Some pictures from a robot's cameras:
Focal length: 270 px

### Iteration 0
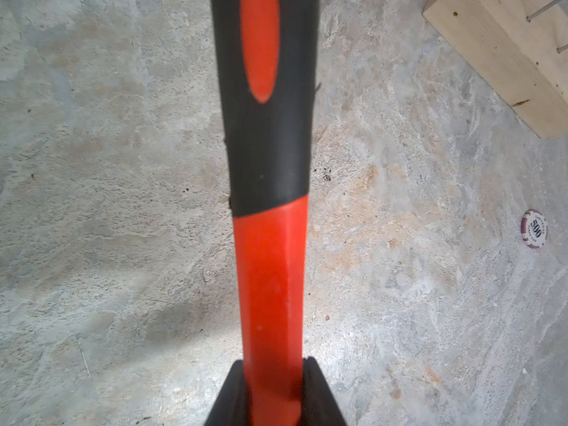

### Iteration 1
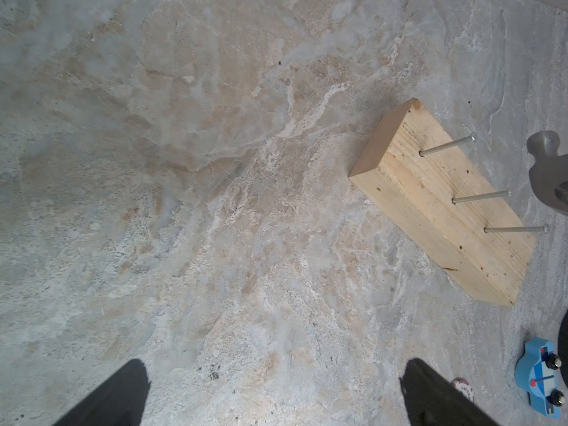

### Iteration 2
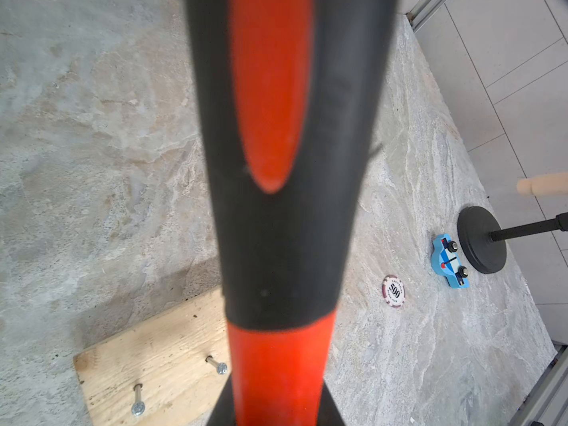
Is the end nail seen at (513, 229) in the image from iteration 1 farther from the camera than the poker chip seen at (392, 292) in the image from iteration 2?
No
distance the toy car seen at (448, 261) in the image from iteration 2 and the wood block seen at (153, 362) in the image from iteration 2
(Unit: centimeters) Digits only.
40.3
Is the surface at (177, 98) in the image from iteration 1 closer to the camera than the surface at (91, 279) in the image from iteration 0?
No
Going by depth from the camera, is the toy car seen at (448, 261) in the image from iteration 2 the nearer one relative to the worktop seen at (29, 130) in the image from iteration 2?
No
